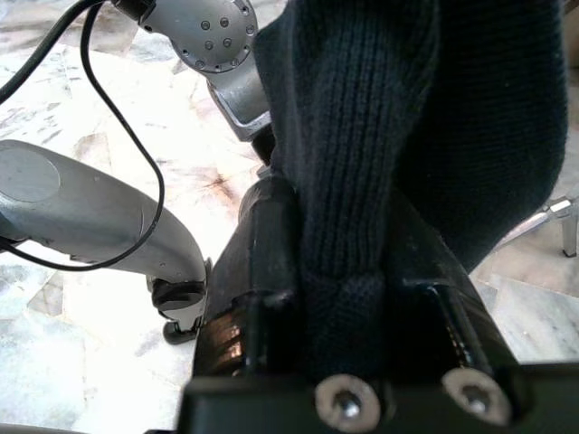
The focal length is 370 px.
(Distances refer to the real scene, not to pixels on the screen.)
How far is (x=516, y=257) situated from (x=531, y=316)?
160mm

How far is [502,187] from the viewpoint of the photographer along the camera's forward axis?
85 millimetres

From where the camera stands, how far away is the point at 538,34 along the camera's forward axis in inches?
2.61

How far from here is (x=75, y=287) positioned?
96.3cm

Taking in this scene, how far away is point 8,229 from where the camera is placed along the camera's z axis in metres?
0.295

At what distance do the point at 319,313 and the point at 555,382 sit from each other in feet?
0.127

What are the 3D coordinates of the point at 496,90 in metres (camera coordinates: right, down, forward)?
(0.040, -0.023, 0.071)

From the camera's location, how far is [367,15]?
0.185 feet

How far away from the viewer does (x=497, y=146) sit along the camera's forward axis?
0.078 meters

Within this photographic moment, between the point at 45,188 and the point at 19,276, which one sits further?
the point at 19,276

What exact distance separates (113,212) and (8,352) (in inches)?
31.45

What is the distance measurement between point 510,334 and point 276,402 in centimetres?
101.3

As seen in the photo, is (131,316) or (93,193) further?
(131,316)

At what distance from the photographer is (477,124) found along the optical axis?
75 mm

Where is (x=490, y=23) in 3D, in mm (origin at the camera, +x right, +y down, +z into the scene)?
(36, -34, 66)

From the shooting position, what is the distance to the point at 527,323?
89.0 cm

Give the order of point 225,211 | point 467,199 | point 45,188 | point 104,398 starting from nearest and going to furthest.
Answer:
1. point 467,199
2. point 45,188
3. point 104,398
4. point 225,211

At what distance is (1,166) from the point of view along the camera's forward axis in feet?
0.948

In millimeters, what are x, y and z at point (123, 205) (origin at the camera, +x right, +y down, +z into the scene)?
(-167, -5, 366)

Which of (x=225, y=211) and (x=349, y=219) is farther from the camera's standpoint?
(x=225, y=211)

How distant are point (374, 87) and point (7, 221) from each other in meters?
0.336

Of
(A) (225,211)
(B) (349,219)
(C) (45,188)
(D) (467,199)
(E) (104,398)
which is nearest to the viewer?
(B) (349,219)

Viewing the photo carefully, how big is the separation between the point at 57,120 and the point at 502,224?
146.5 cm
